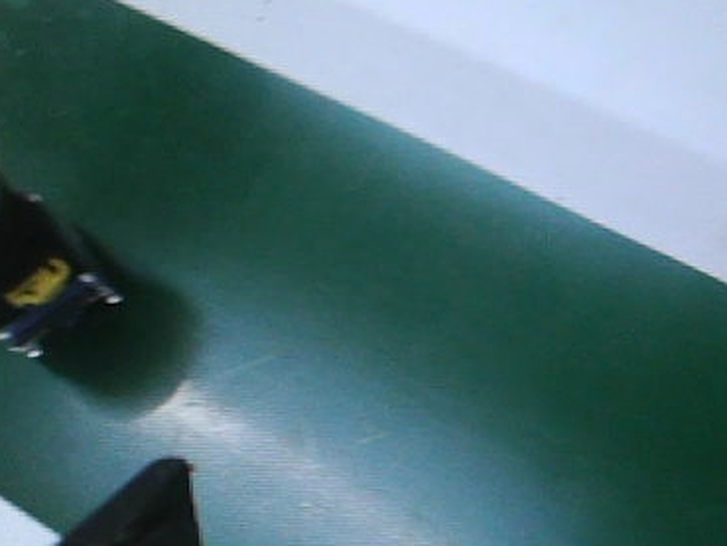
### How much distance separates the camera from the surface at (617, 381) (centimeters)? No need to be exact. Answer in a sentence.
The z-distance from the camera to the surface at (617, 381) is 25 cm.

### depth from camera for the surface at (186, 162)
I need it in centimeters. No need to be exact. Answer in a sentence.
The surface at (186, 162) lies at roughly 30 cm from the camera.

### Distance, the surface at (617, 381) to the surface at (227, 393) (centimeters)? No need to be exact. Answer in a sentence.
distance from the surface at (617, 381) to the surface at (227, 393) is roughly 11 cm

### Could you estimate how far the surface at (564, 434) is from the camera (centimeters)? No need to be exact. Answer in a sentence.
The z-distance from the camera to the surface at (564, 434) is 25 cm.

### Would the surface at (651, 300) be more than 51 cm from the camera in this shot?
No.

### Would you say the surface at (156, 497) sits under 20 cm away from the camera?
Yes.

